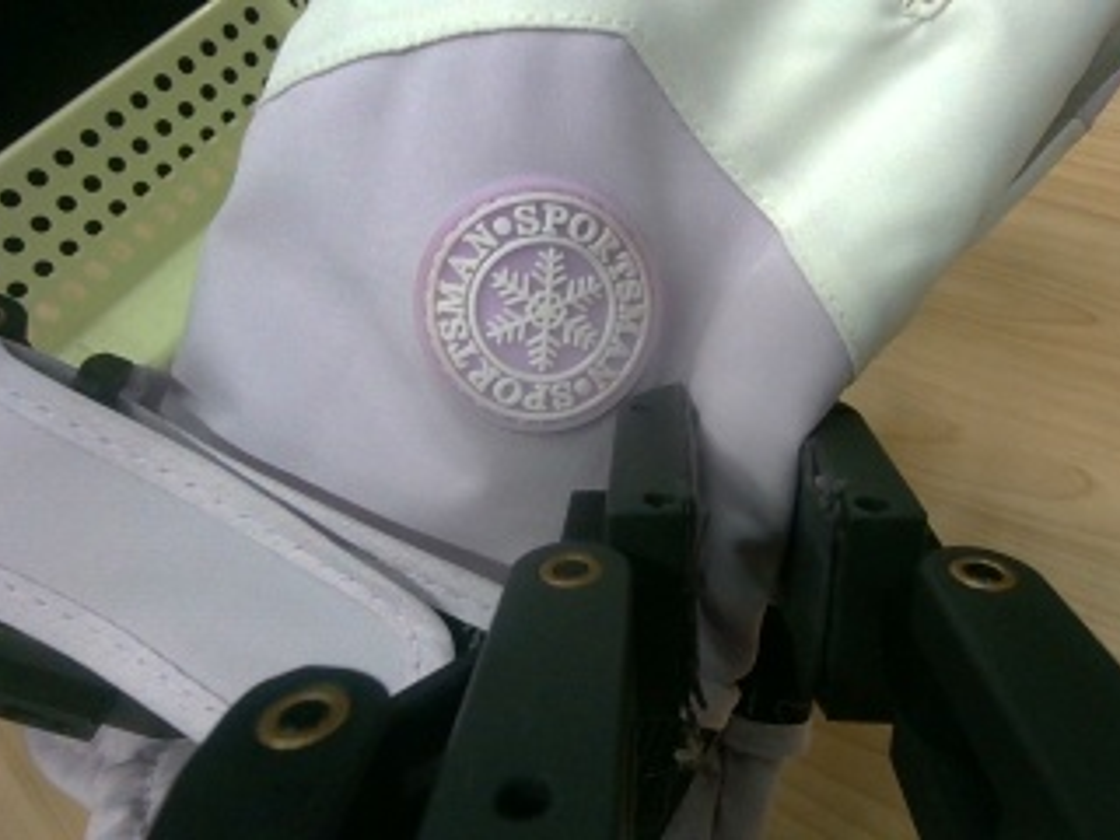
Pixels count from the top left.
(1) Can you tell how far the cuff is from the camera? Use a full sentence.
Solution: Relative to the camera, the cuff sits at a depth of 95 mm.
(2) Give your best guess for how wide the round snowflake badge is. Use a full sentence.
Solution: The round snowflake badge has a width of 27 mm.
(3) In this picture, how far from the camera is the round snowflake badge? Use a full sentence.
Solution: The round snowflake badge sits 91 mm from the camera.
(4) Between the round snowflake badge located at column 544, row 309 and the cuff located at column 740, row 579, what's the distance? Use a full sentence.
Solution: Measured point to point, the round snowflake badge and the cuff are 41 mm apart.
